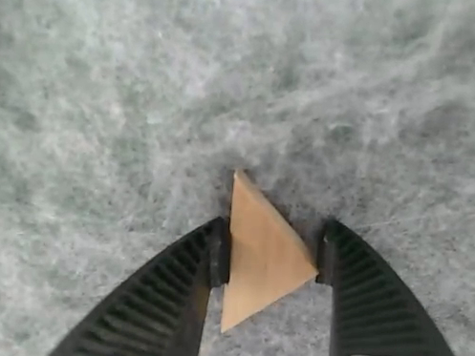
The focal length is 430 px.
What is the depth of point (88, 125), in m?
0.108
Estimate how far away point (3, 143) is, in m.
0.109
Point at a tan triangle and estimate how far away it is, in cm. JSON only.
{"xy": [259, 265], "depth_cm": 11.5}
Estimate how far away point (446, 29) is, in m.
0.100
